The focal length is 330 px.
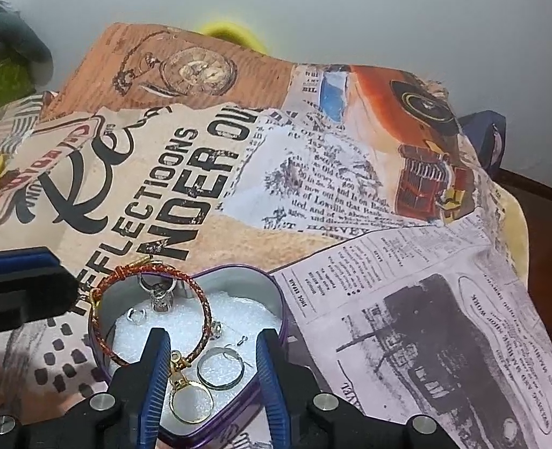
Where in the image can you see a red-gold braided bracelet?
(203,304)

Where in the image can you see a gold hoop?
[190,400]

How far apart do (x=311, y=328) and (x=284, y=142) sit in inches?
7.62

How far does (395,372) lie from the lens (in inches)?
6.41

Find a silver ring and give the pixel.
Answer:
[221,371]

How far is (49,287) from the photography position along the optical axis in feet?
0.290

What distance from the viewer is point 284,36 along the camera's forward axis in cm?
119.6

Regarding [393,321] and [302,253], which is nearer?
[393,321]

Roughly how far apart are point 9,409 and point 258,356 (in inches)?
5.43

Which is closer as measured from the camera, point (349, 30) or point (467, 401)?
point (467, 401)

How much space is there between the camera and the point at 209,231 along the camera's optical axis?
0.761ft

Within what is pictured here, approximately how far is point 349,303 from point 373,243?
0.059 m

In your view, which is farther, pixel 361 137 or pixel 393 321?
pixel 361 137

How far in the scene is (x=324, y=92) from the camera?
0.611 meters

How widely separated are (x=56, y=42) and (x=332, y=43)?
4.174ft

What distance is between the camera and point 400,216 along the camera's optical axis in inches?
11.49

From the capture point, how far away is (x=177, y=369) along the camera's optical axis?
136mm

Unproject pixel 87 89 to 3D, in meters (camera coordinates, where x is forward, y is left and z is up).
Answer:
(0.480, 0.313, 0.248)

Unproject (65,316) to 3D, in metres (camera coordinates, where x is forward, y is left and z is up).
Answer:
(0.173, 0.131, -0.057)

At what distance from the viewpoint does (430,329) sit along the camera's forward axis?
18.4 centimetres

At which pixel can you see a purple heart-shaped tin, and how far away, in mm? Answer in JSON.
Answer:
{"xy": [263, 287], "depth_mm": 173}
